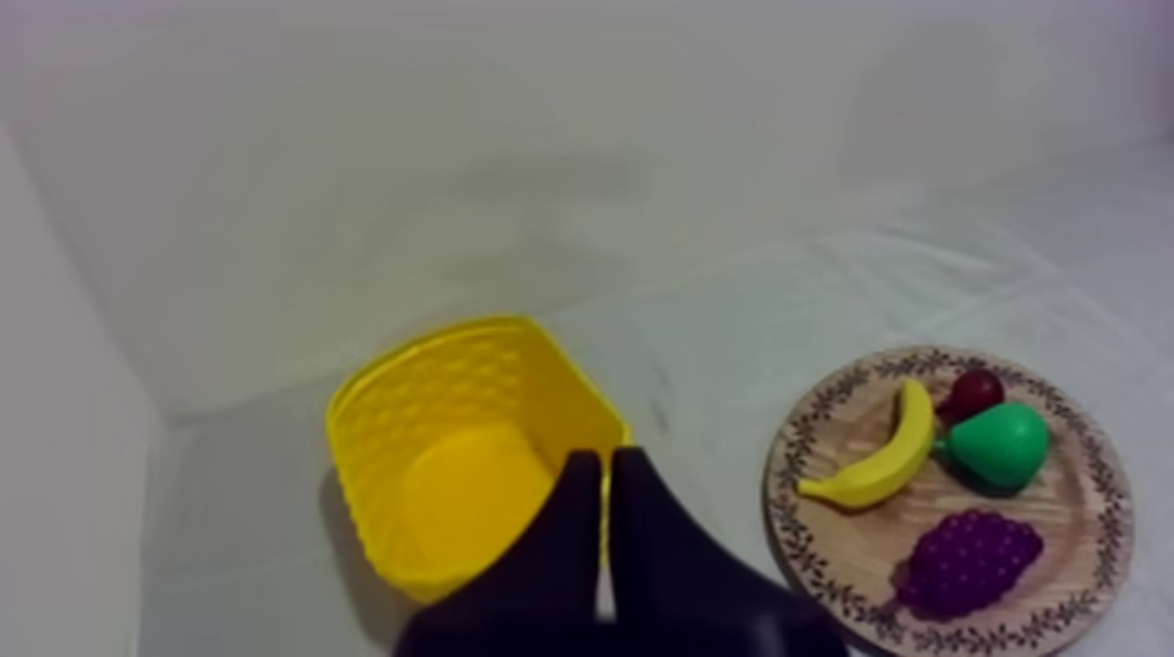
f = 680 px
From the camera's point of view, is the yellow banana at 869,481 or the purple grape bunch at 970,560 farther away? yellow banana
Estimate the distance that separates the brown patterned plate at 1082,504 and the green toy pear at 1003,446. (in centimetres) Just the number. 10.1
